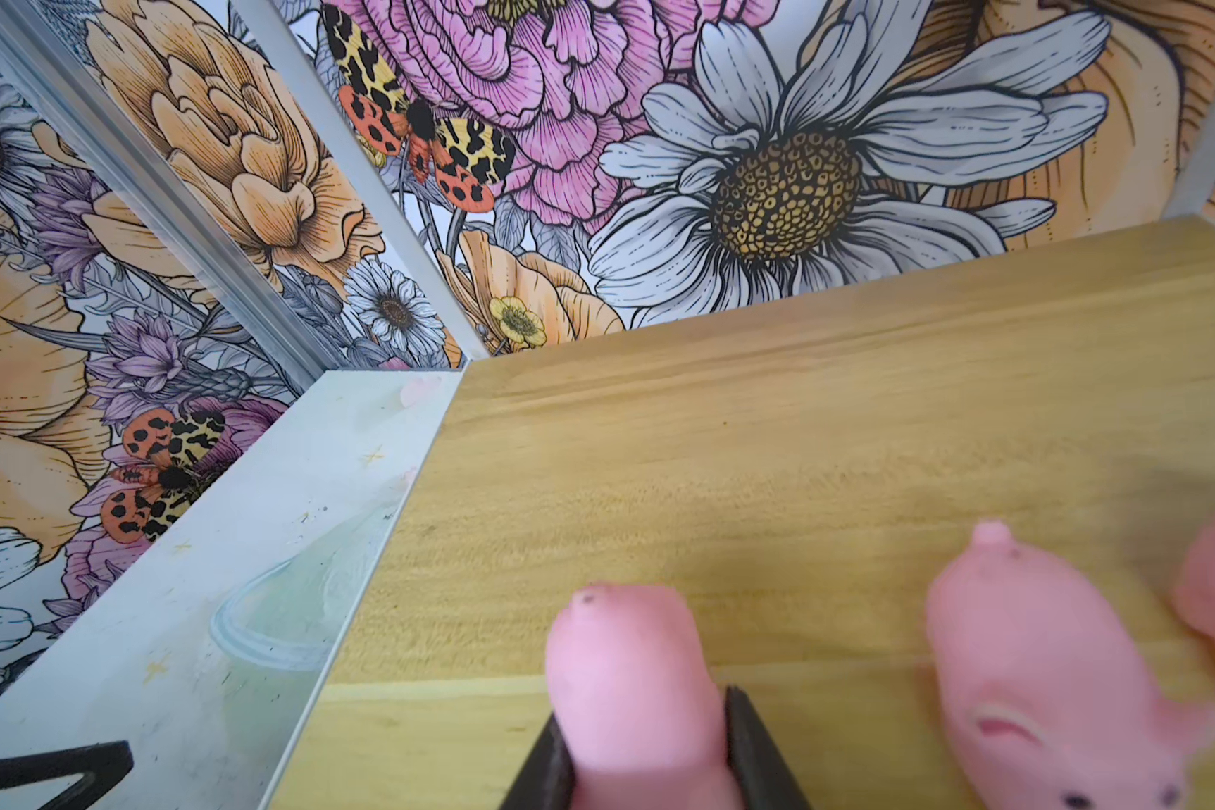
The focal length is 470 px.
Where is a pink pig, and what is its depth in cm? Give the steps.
Location: (1070, 741)
Edge pixels: (982, 798), (1123, 628)
Apparent size = sqrt((1123 - 982)^2 + (798 - 628)^2) = 221 px
Physical size: about 3.4 cm
Distance = focal length * physical size / apparent size = 470 * 3.4 / 221 = 7.2 cm
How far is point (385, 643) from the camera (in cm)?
13.8
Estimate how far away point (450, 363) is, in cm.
59.1
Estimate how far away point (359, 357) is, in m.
0.637
